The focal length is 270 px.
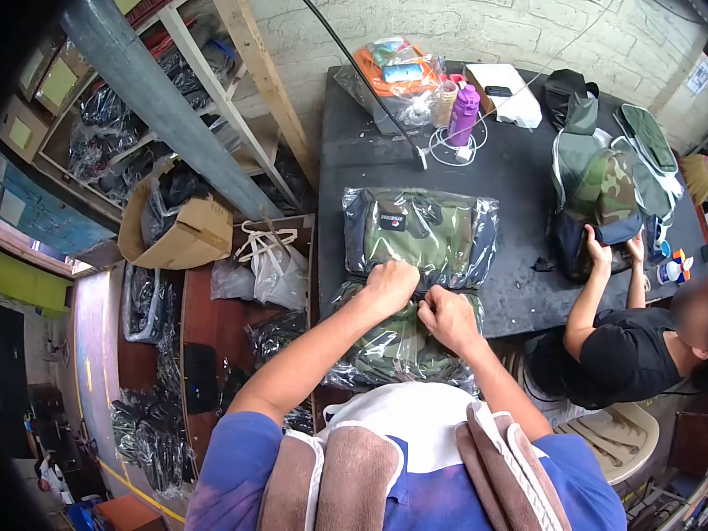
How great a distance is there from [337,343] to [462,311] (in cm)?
23.3

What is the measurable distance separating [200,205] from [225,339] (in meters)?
0.755

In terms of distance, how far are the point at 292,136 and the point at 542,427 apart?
1.212 metres

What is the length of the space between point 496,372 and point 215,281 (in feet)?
4.019

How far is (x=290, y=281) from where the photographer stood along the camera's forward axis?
1.161m

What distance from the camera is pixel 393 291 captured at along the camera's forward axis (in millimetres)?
428

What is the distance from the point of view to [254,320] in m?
1.449

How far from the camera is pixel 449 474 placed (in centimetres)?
19.3

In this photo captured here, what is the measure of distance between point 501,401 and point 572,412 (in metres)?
0.608

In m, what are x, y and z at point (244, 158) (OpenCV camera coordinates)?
(-0.596, -0.570, 1.280)

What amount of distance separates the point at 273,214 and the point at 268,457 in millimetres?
937

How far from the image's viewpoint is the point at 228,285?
1231 millimetres

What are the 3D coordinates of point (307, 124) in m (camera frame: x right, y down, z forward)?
(-0.286, -0.805, 1.392)

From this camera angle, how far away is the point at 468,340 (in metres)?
0.428

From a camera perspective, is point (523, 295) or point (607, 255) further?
point (523, 295)

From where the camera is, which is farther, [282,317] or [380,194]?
[282,317]

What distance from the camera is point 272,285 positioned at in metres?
1.144

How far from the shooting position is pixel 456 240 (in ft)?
1.784

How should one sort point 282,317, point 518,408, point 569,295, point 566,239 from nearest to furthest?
point 518,408
point 566,239
point 569,295
point 282,317

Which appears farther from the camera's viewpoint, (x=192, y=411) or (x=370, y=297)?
(x=192, y=411)

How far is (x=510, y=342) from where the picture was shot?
931 millimetres

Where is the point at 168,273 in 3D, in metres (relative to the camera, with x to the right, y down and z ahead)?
(-1.000, 0.032, 1.201)

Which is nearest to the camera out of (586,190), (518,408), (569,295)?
(518,408)
